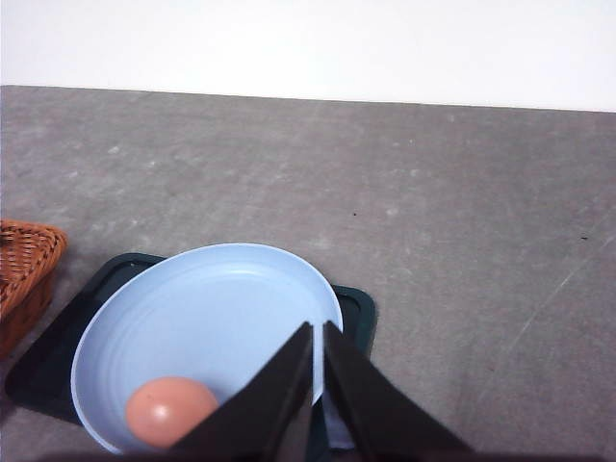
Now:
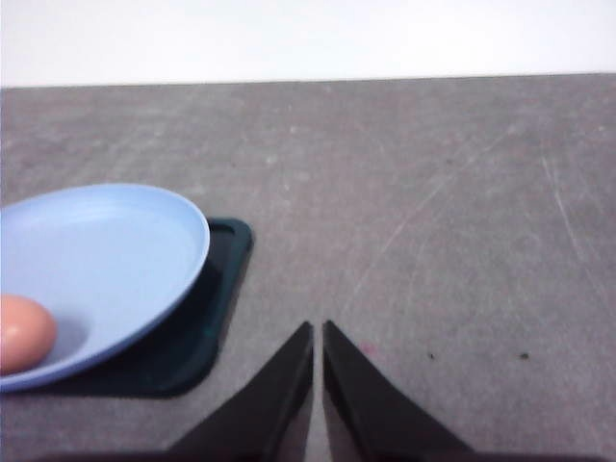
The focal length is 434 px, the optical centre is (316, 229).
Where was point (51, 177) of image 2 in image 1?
[192, 210]
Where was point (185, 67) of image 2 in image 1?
[307, 84]
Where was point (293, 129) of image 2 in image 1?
[414, 172]
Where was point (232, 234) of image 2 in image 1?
[358, 309]
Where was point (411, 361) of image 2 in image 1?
out of view
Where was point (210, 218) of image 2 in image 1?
[336, 288]
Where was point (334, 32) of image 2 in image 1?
[465, 58]
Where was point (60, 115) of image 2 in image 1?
[194, 133]
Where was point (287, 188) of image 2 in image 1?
[408, 252]
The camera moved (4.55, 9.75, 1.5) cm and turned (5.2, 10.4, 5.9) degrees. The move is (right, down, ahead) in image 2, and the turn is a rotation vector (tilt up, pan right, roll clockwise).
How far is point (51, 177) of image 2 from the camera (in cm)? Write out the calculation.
In image 1: (192, 210)
Lens distortion: small
Corrected for the turn = (192, 210) rotated by (-5.2, -10.4, -5.9) degrees = (102, 268)
Disparity in y = 268 - 177 = 91 px
Pixels from centre = 268 - 229 = 39 px
Depth = (focal length × move down - pixels from centre × move ahead) / disparity = (434 × 9.75 - 39 × 1.5) / 91 = (4231.5 - 58.5) / 91 = 4173 / 91 = 45.9 cm
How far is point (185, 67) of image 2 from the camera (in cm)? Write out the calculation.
In image 1: (307, 84)
Lens distortion: small
Corrected for the turn = (307, 84) rotated by (-5.2, -10.4, -5.9) degrees = (215, 130)
Disparity in y = 130 - 67 = 63 px
Pixels from centre = 130 - 229 = -99 px
Depth = (focal length × move down - pixels from centre × move ahead) / disparity = (434 × 9.75 - (-99) × 1.5) / 63 = (4231.5 - (-148.5)) / 63 = 4380 / 63 = 69.5 cm
